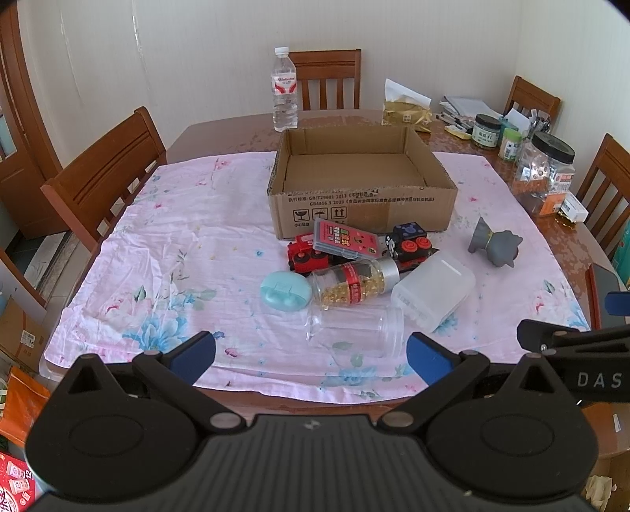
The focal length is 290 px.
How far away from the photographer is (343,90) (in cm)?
126.8

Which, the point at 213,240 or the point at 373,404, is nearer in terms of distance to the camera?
the point at 373,404

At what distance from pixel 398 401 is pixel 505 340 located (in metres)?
0.152

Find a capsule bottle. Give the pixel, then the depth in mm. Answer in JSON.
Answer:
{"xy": [351, 284], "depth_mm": 301}

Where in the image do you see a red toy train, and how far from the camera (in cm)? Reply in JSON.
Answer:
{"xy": [309, 254], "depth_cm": 35.3}

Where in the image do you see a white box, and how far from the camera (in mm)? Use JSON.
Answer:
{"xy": [433, 295], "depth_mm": 290}

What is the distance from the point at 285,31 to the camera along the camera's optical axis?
107.2cm

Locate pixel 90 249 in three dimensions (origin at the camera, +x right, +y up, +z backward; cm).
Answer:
(-46.6, 3.2, -49.0)

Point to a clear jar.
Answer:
[356,329]

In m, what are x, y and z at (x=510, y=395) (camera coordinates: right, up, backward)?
(0.053, -0.035, -0.059)

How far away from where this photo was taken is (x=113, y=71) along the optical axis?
107.9 centimetres

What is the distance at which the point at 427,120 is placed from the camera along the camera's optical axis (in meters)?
0.648

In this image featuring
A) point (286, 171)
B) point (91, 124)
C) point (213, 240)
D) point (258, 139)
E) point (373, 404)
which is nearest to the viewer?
point (373, 404)

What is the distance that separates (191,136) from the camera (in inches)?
29.08

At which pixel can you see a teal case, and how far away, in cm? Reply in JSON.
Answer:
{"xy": [286, 294], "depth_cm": 32.2}

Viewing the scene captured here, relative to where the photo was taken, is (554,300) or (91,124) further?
(91,124)

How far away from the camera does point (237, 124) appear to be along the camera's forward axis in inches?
29.93

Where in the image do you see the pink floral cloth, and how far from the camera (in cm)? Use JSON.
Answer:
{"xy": [177, 244], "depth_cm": 41.0}

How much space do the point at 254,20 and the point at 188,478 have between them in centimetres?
156.7

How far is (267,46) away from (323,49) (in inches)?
10.76

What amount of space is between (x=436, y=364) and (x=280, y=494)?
0.286ft

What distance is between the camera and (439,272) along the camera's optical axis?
0.306 m

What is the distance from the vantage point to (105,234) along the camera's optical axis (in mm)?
451
